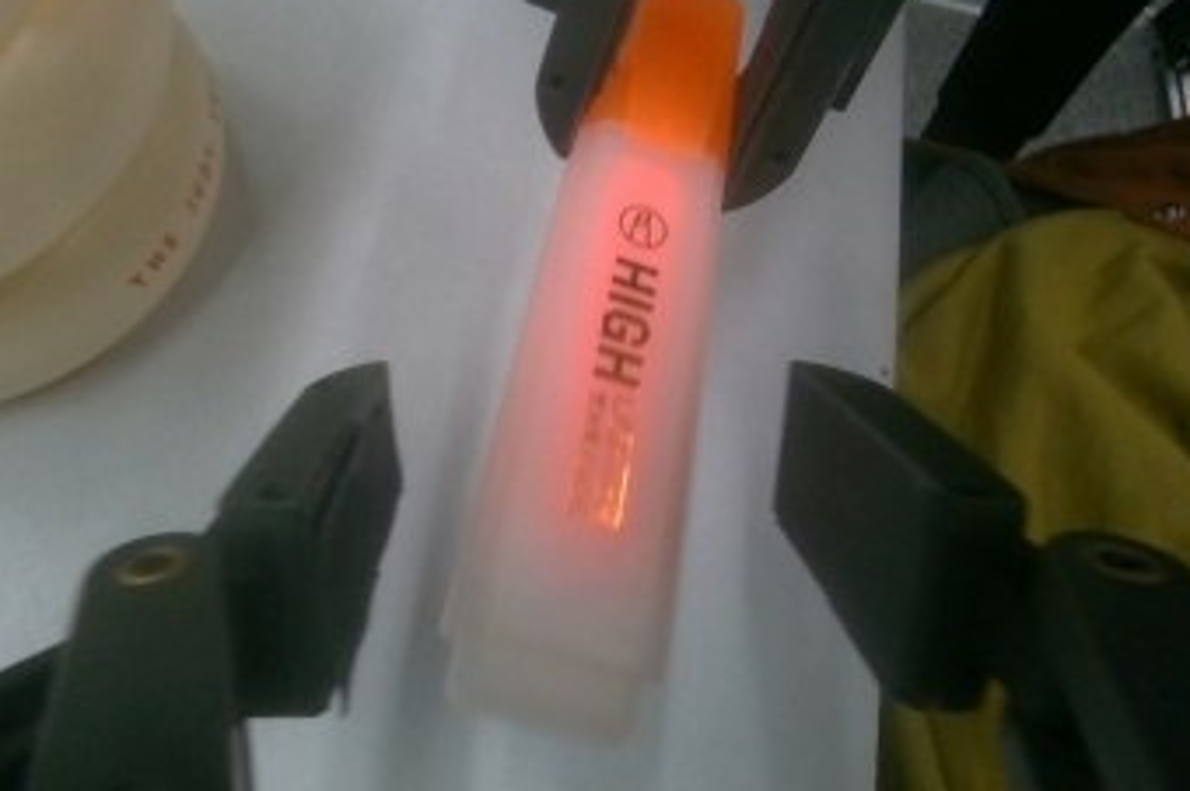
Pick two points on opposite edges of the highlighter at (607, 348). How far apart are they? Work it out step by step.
Actual size ≈ 2.4 cm
Edge pixels: (524, 326), (697, 372)
Apparent size = √((697 − 524)² + (372 − 326)²) = 179 px
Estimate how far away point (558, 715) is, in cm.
8.9
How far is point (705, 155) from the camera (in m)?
0.114
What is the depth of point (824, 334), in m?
0.167
